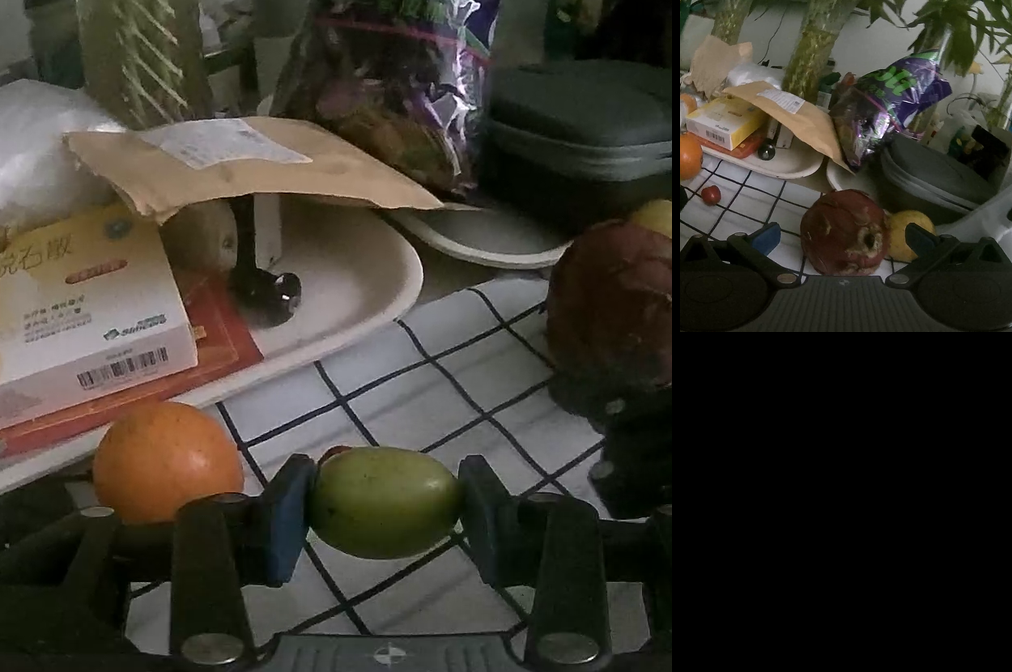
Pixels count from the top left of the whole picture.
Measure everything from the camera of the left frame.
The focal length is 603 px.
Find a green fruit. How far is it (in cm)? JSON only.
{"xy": [385, 512], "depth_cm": 13.1}
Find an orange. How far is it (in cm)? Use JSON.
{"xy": [168, 461], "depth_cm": 17.4}
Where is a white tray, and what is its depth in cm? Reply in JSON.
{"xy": [348, 287], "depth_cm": 30.5}
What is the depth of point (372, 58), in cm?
31.2
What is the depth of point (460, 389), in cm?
26.1
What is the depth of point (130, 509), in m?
0.17
